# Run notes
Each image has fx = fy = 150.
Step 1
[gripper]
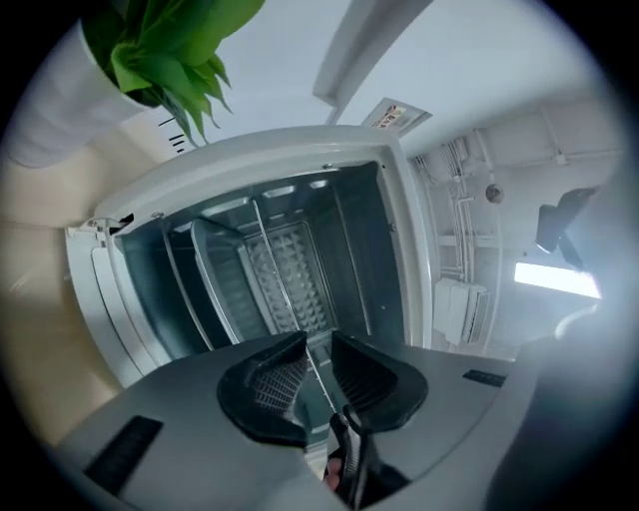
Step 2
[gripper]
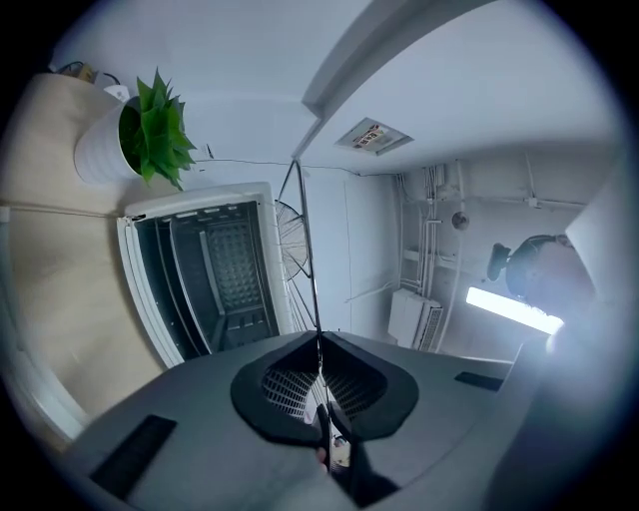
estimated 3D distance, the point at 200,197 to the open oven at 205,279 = 0.30 m.
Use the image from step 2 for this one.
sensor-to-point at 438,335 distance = 1.73 m.
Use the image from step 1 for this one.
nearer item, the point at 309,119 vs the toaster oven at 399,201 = The toaster oven at 399,201.
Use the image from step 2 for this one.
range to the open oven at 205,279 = 0.38 m.
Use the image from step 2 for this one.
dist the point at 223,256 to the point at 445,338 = 3.09 m.
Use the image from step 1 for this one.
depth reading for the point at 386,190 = 0.11 m.
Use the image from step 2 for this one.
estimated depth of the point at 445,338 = 1.85 m.
